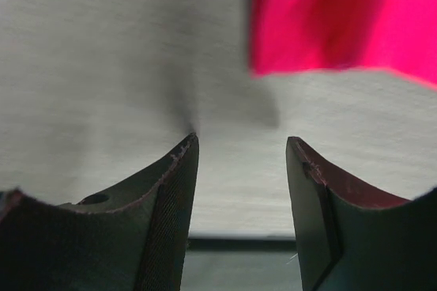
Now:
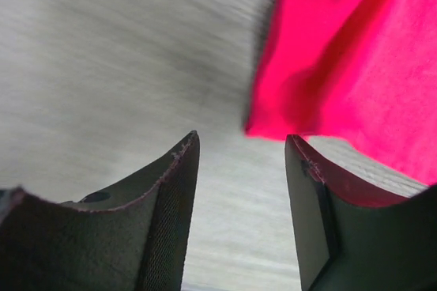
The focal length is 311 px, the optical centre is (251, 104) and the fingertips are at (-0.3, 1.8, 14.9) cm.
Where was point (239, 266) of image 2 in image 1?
[257, 209]
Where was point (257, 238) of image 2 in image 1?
[275, 179]
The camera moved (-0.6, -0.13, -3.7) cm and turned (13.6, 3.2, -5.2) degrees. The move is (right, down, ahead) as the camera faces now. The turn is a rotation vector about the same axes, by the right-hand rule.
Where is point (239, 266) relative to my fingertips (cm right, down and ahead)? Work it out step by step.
Match in image 1: (257, 209)
Lens distortion: small
With the camera's turn undone = (257, 209) rotated by (-13.6, -3.2, 5.2) degrees = (225, 300)
Disparity in y = 300 - 266 = 34 px
Pixels from centre = 300 - 104 = 196 px
Depth = (focal length * move down - pixels from centre * move ahead) / disparity = (311 * (-0.13) - 196 * (-3.7)) / 34 = (-40.43 - (-725.2)) / 34 = 684.77 / 34 = 20.1 cm
Right of the camera = (x - centre x) * depth / focal length = (239 - 251) * 20.1 / 311 = -0.8 cm
Down from the camera = (y - centre y) * depth / focal length = (266 - 104) * 20.1 / 311 = 10.5 cm
Offset = (right, down, depth) - fingertips = (-0.8, 10.5, 20.1) - (-0.3, 1.8, 14.9) = (-0.5, 8.7, 5.2) cm
Between the fingers? no
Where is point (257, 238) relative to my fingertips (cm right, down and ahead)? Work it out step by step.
Match in image 1: (275, 179)
Lens distortion: small
With the camera's turn undone = (275, 179) rotated by (-13.6, -3.2, 5.2) degrees = (248, 264)
Disparity in y = 264 - 238 = 26 px
Pixels from centre = 264 - 104 = 160 px
Depth = (focal length * move down - pixels from centre * move ahead) / disparity = (311 * (-0.13) - 160 * (-3.7)) / 26 = (-40.43 - (-592)) / 26 = 551.57 / 26 = 21.2 cm
Right of the camera = (x - centre x) * depth / focal length = (257 - 251) * 21.2 / 311 = 0.4 cm
Down from the camera = (y - centre y) * depth / focal length = (238 - 104) * 21.2 / 311 = 9.1 cm
Offset = (right, down, depth) - fingertips = (0.4, 9.1, 21.2) - (-0.3, 1.8, 14.9) = (0.7, 7.3, 6.3) cm
Between the fingers? no
